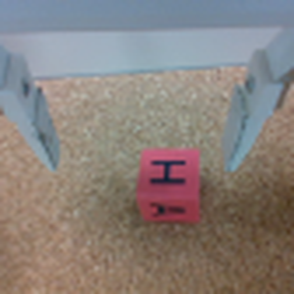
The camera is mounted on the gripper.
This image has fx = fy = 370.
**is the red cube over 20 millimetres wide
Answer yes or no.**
yes

